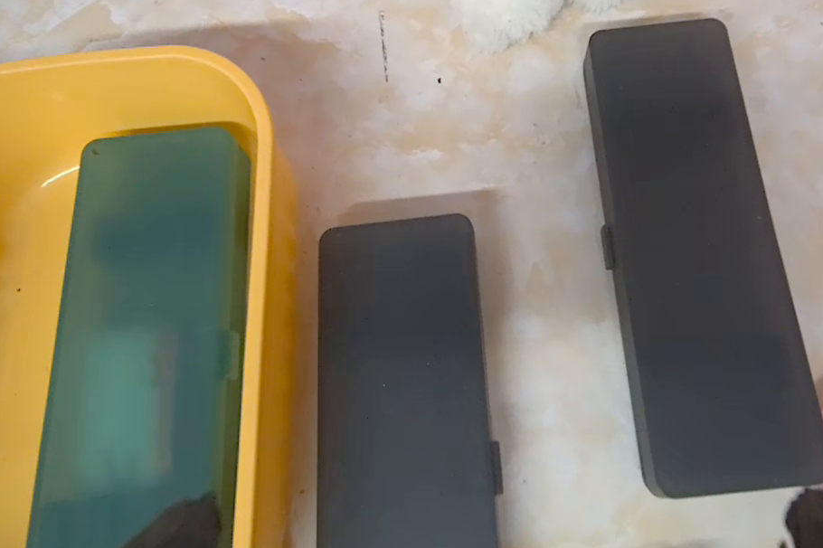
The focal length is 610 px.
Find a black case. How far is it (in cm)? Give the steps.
Pixel: (723, 392)
Endpoints: (660, 25), (741, 490)
Apparent size = √((741 − 660)² + (490 − 25)²) = 472 px
Real size ≈ 19.4 cm
Distance from the camera = focal length × real size / apparent size = 610 × 19.4 / 472 = 25.1 cm
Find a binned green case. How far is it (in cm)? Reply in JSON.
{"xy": [138, 448], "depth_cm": 23.8}
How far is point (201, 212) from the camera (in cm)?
27.0
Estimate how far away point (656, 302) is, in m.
0.253
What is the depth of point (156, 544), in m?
0.082
